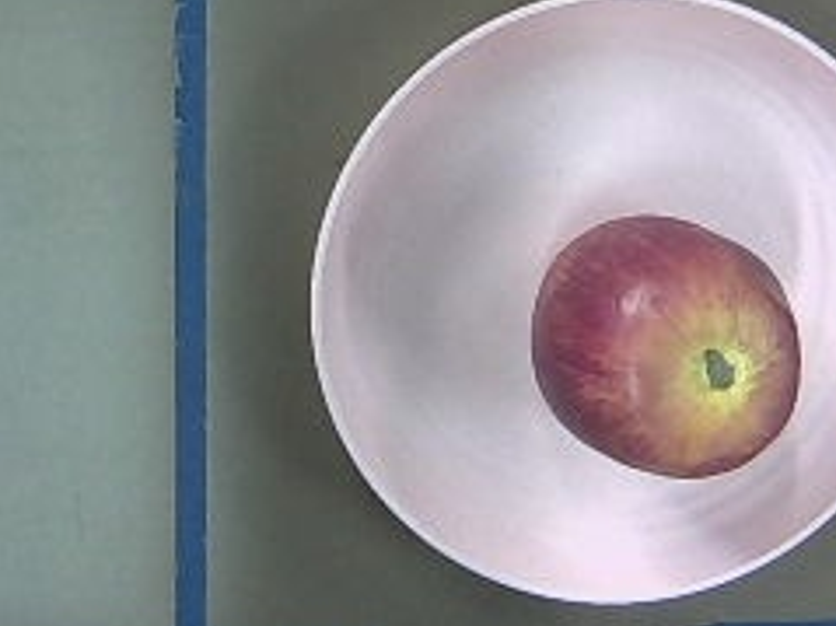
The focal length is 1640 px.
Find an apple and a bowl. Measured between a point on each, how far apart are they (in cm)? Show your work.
Apple: pixel (666, 358), depth ≈ 46.5 cm
Bowl: pixel (589, 110), depth ≈ 52.1 cm
Gap across the image ≈ 7.1 cm
Depth gap = 52.1 - 46.5 = 5.6 cm
Straight-line distance = √(gap across the image² + depth gap²) = √(7.1² + 5.6²) = 9.0 cm
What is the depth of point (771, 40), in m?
0.500
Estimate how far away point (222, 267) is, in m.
0.528
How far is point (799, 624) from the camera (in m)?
0.555
